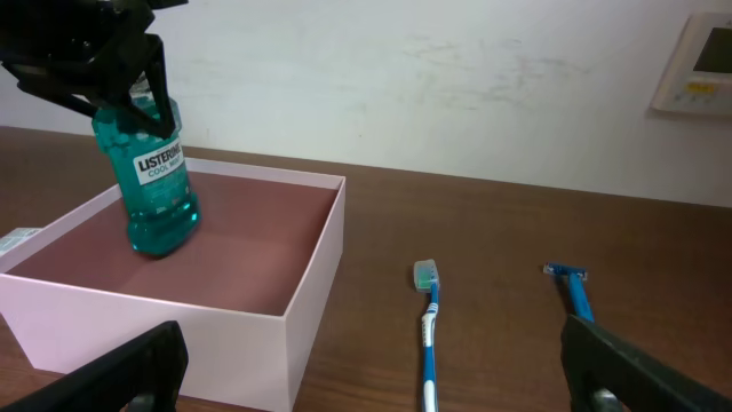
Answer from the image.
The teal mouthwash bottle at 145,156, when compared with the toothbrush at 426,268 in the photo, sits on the left.
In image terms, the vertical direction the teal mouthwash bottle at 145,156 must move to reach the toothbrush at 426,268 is down.
